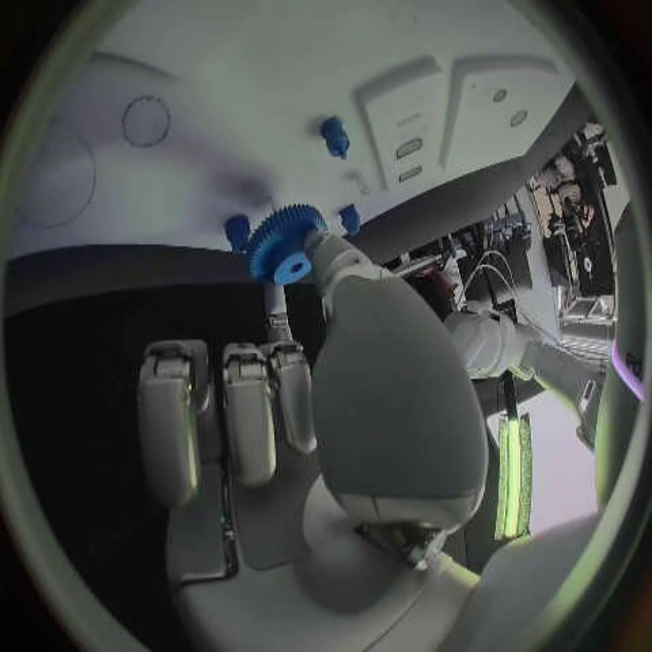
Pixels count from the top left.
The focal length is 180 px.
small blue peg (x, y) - (238, 228)
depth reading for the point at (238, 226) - 13 cm.
